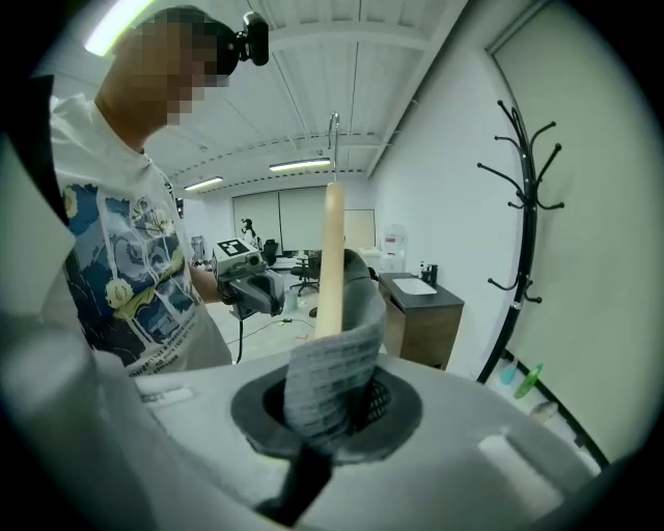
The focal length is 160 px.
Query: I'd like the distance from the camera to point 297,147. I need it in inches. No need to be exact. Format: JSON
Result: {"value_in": 92}
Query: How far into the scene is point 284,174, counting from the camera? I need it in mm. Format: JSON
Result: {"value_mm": 4176}
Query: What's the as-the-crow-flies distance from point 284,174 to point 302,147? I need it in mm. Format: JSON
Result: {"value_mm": 2119}
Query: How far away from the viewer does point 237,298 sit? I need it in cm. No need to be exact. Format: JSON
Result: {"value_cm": 25}
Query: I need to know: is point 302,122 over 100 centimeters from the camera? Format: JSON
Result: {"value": true}
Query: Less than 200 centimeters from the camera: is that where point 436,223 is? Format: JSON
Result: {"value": true}
